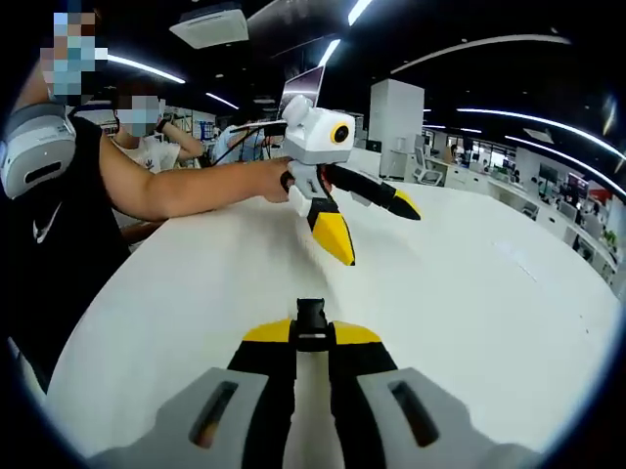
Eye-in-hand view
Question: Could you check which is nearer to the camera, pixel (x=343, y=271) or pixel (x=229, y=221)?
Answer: pixel (x=343, y=271)

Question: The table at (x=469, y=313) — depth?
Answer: 14.3 cm

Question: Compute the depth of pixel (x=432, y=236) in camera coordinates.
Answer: 28.7 cm

